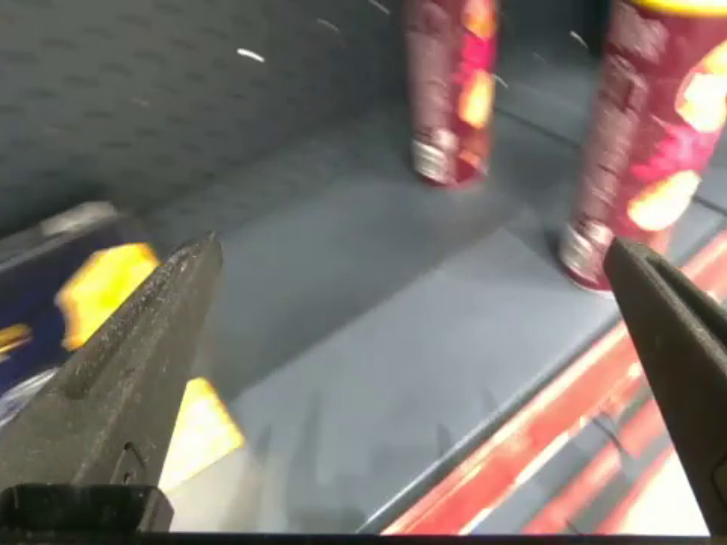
dist the surface at (268, 67) to the surface at (673, 153)	29 centimeters
the surface at (524, 433) camera distance	31 centimeters
measured depth of the surface at (103, 473)	7 centimeters
the surface at (673, 153) distance from lens	27 centimeters
viewer distance to the surface at (703, 362)	9 centimeters
the surface at (686, 129) compared to the surface at (268, 67), nearer	the surface at (686, 129)
